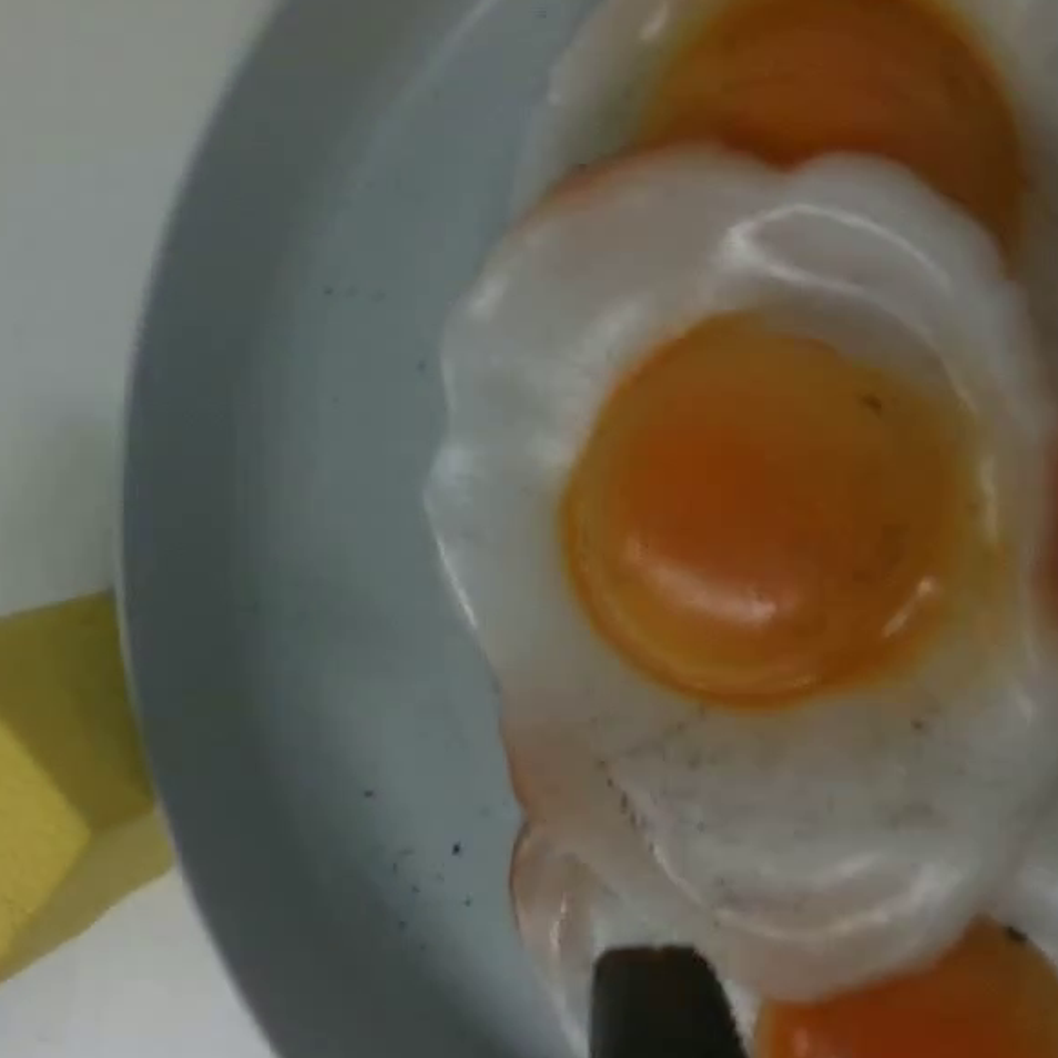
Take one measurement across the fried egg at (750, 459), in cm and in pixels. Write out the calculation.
True size ≈ 9.2 cm
Endpoints: (652, 153), (911, 961)
Apparent size = √((911 − 652)² + (961 − 153)²) = 848 px
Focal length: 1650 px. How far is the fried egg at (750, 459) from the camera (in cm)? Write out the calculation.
Distance from the camera = focal length × true size / apparent size = 1650 × 9.2 / 848 = 17.9 cm
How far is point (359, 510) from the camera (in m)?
0.225
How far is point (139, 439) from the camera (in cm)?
21.7
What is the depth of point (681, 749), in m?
0.189
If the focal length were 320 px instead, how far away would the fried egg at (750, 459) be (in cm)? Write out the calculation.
Distance from the camera = focal length × true size / apparent size = 320 × 9.2 / 848 = 3.5 cm
